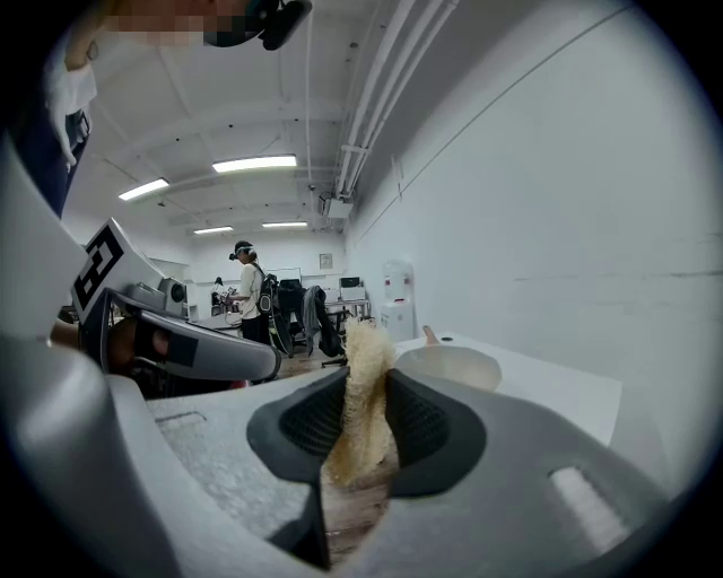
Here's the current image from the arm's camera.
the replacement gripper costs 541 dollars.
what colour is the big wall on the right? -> white
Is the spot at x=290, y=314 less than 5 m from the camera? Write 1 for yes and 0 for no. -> 1
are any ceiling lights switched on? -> yes, several are on
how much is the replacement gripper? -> it costs 541 dollars.
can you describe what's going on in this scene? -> a gripper with dark textured pads is holding a tan, fibrous piece of material in a white-walled room. behind it there's a pale bowl-like item on a white surface, and further back someone in a light top and headgear is standing near some chairs. part of another person shows at the upper left.
